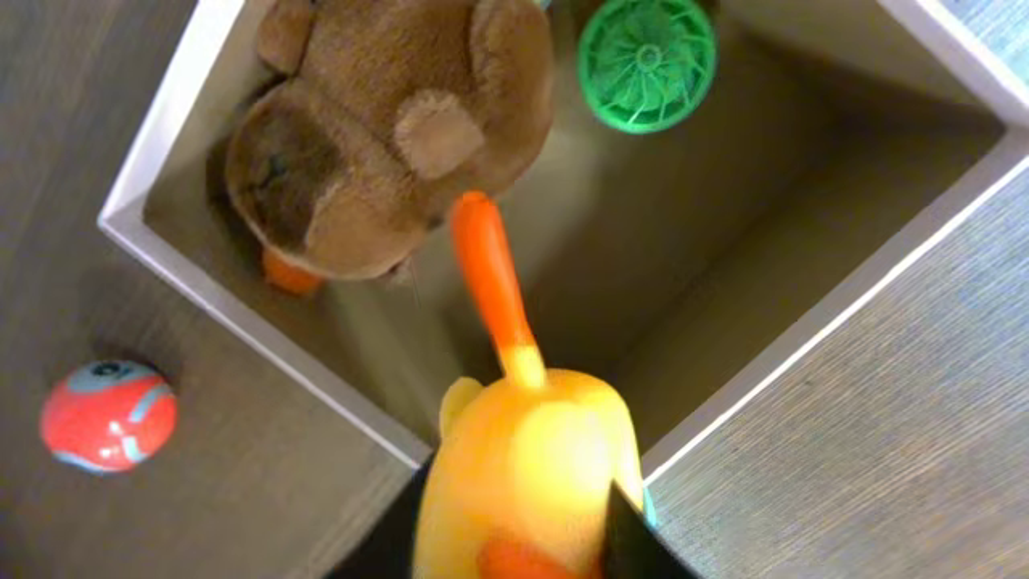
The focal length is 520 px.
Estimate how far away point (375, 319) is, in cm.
23.3
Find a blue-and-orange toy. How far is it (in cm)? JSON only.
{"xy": [537, 449], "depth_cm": 7.0}
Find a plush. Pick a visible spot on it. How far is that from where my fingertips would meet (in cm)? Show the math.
Where the fingertips would meet: pixel (514, 476), depth: about 9.5 cm
Plush: pixel (402, 121), depth: about 14.8 cm
Ahead = object depth - fingertip depth = 14.8 - 9.5 = 5.3 cm
Right of the fingertips: about -3.2 cm
Down from the fingertips: about -8.2 cm
Total distance = sqrt(ahead^2 + right^2 + down^2) = sqrt(5.3^2 + (-3.2)^2 + (-8.2)^2) = 10.3 cm
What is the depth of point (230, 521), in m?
0.344
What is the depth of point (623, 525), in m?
0.065
